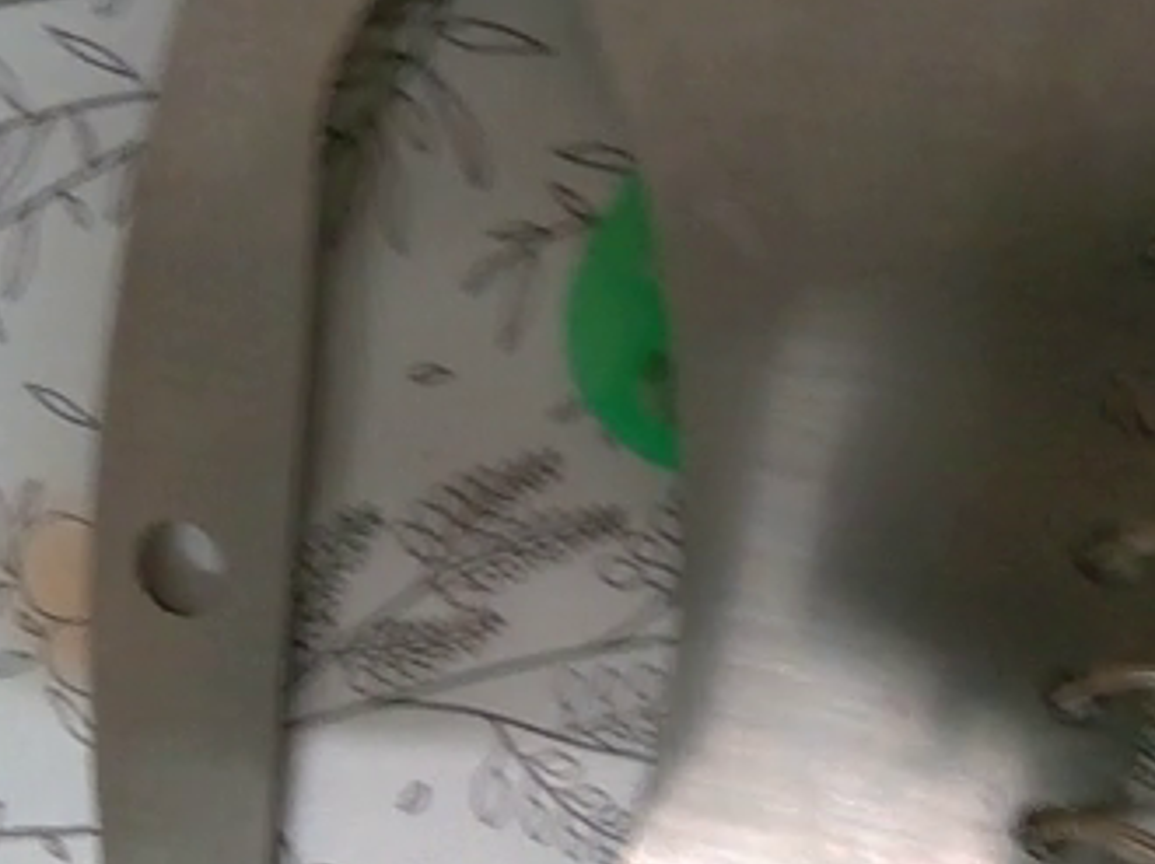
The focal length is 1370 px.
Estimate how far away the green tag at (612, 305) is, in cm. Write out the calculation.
Physical size ≈ 1.8 cm
Endpoints: (601, 215), (631, 454)
Apparent size = √((631 - 601)² + (454 - 215)²) = 241 px
Distance from the camera = focal length · physical size / apparent size = 1370 · 1.8 / 241 = 10.2 cm
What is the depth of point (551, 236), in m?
0.104
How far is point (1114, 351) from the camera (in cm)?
9.0
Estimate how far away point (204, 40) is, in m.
0.109
